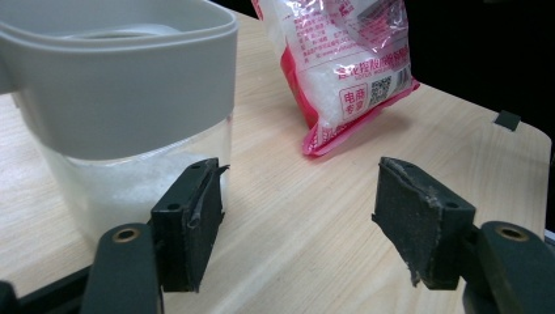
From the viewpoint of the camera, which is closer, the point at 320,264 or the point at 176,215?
the point at 176,215

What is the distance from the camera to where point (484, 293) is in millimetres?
62

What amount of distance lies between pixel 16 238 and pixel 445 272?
0.18 meters

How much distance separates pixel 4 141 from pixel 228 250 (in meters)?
0.17

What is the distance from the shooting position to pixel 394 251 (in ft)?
0.54

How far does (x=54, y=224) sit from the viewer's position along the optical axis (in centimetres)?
14.4

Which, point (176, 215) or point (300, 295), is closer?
point (176, 215)

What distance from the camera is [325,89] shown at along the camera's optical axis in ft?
0.73

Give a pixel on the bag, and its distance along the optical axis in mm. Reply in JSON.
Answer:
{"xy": [340, 62], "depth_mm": 228}

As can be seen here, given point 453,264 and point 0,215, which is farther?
point 0,215

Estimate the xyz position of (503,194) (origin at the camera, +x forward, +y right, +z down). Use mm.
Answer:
(223, 178, 29)

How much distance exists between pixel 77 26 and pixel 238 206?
0.12m

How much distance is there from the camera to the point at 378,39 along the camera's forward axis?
9.15 inches

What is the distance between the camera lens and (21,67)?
0.07 metres

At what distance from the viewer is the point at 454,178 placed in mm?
228

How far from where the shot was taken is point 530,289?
4.9 centimetres

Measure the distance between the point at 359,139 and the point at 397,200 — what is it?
0.17 m

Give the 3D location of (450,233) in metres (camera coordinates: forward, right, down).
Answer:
(0.070, 0.043, 0.019)
